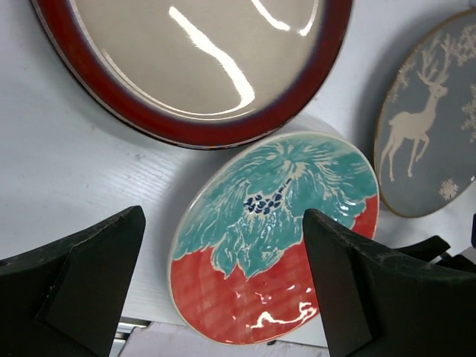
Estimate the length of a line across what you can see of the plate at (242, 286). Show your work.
Physical size ≈ 20.5 cm
Opposite edges: (201, 333), (339, 138)
Size in pixels = √((339 - 201)² + (333 - 138)²) = 239 px
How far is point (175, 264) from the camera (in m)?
0.219
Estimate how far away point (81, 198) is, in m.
0.201
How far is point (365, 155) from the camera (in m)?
0.296
